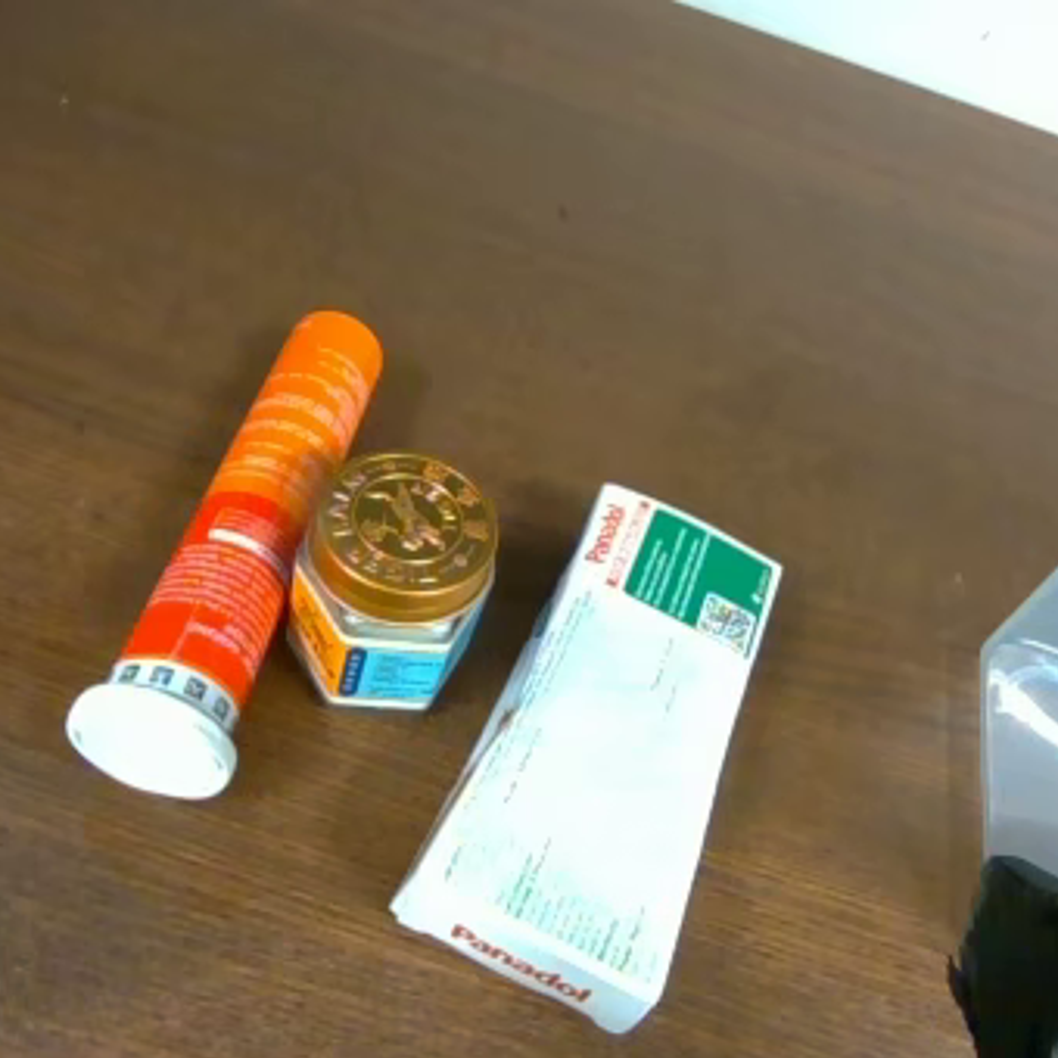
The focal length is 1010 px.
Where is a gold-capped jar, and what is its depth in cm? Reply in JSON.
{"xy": [396, 561], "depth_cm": 20.4}
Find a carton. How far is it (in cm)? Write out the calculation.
Position in the image: (555, 869)
Opposite edges: (502, 699), (711, 804)
Size in the image = sqrt((711 - 502)^2 + (804 - 699)^2) = 234 px
Real size ≈ 4.9 cm
Distance from the camera = focal length * real size / size in the image = 1010 * 4.9 / 234 = 21.1 cm
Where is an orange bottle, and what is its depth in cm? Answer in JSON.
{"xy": [154, 717], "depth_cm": 19.7}
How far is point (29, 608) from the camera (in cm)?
23.7
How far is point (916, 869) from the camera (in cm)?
24.6
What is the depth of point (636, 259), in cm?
38.3
